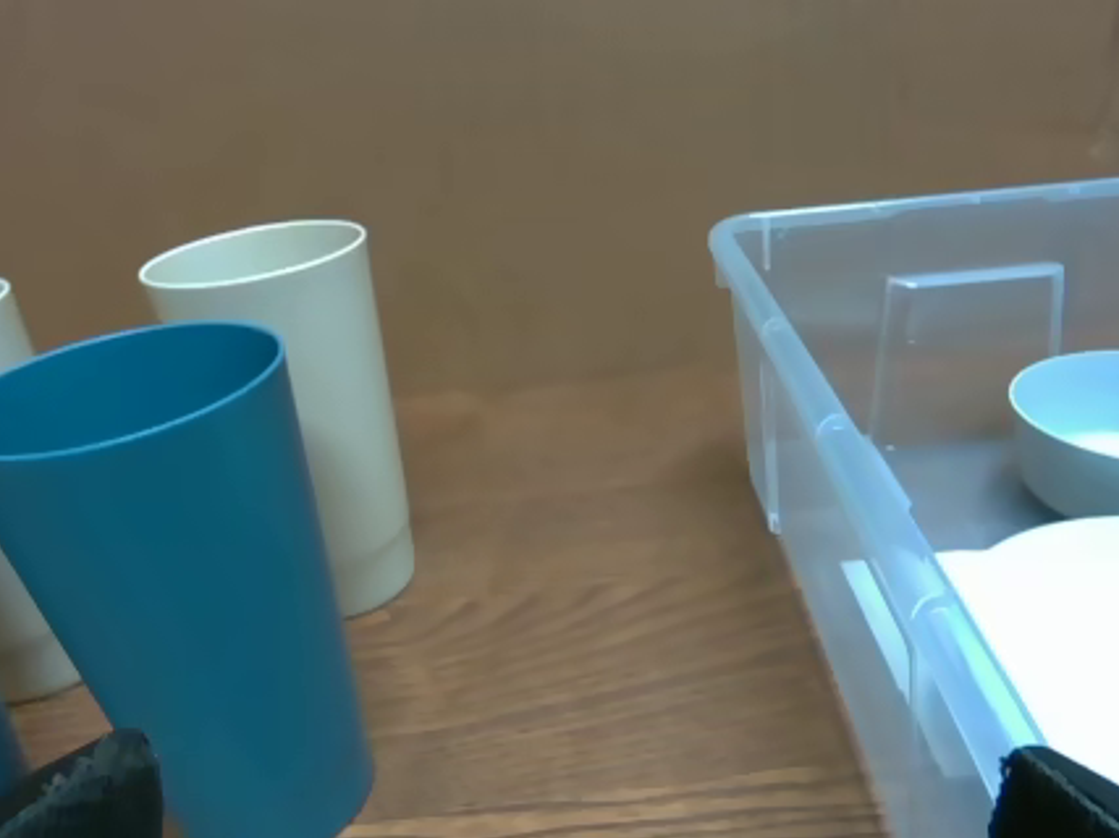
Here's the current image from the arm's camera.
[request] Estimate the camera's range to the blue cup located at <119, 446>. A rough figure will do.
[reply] 20 cm
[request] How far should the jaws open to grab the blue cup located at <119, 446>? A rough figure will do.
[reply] 8 cm
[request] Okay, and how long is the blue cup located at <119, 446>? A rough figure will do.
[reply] 18 cm
